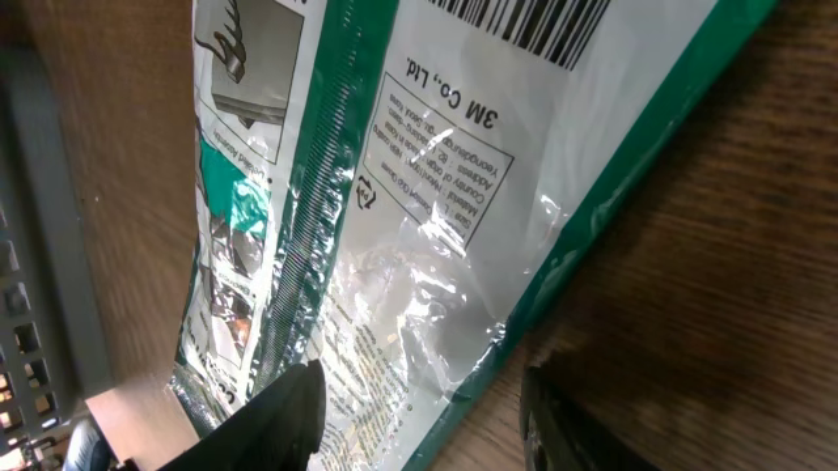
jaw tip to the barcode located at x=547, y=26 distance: 8 cm.
